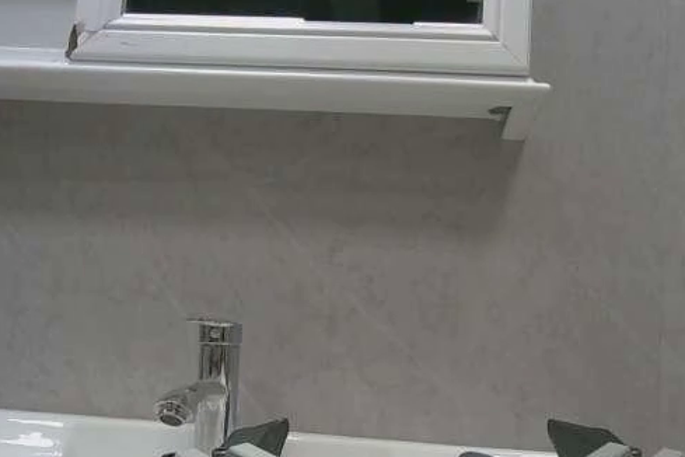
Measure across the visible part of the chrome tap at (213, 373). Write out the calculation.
True size ≈ 11.7 cm
Edge pixels: (193, 423), (236, 322)
Size in pixels = √((236 − 193)² + (423 − 322)²) = 110 px
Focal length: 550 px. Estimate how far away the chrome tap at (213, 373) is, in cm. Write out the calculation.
Distance from the camera = focal length × true size / size in pixels = 550 × 11.7 / 110 = 58.5 cm
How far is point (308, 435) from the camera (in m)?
0.634
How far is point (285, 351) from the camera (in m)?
0.651
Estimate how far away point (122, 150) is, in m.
0.684
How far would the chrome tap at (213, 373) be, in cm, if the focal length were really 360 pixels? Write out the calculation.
Distance from the camera = focal length × true size / size in pixels = 360 × 11.7 / 110 = 38.3 cm
